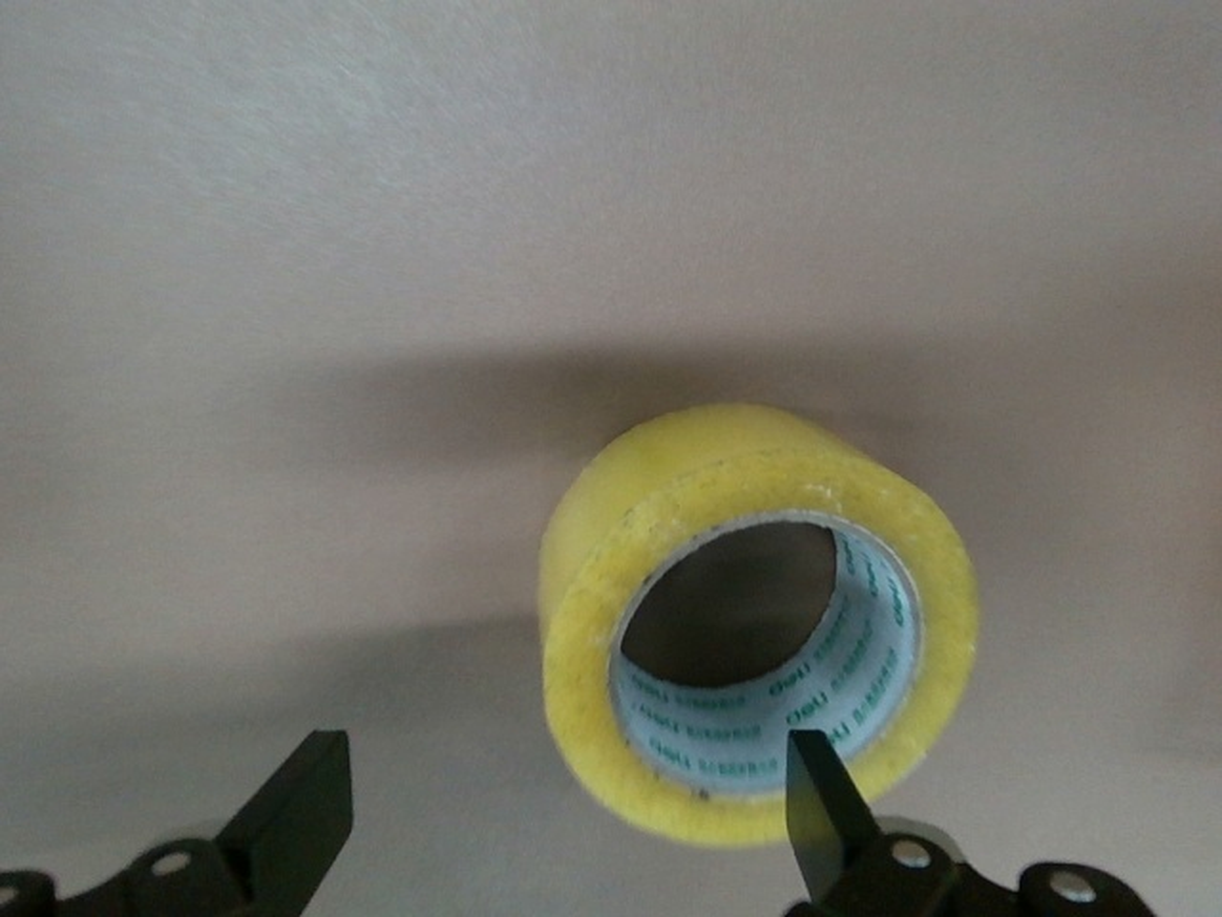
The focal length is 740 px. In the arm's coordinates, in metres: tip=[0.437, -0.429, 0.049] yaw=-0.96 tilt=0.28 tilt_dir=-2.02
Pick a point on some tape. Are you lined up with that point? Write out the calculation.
Tape: at (749, 583)
Going straight down, the gripper lands at: (567, 721)
Offset right in the picture ~ 0.059 m
Offset up in the picture ~ 0.005 m
Picture right, in the arm's axes = (cos(yaw), sin(yaw)) = (cos(-0.96), sin(-0.96)) = (0.574, -0.819)
Picture up, in the arm's axes = (-sin(yaw), cos(yaw)) = (0.819, 0.574)
Move = offset right * picture right + offset up * picture up = 0.059 * (0.574, -0.819) + 0.005 * (0.819, 0.574) = (0.038, -0.045) m
Target = tip + move = (0.437, -0.429) + (0.038, -0.045) = (0.475, -0.474) m
Length of the move = sqrt(0.038**2 + (-0.045)**2) = 0.059 m
Lined up (within 0.02 m)? 0.059 >= 0.02, so no
